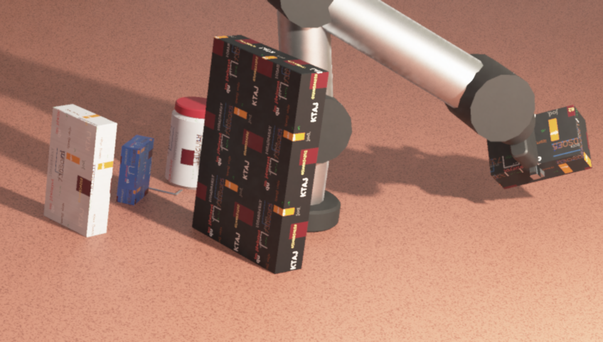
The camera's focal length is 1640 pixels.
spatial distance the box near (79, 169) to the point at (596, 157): 3.7 ft
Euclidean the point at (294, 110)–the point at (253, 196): 0.5 ft
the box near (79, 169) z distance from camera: 7.7 ft
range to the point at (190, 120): 8.4 ft
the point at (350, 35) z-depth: 7.8 ft
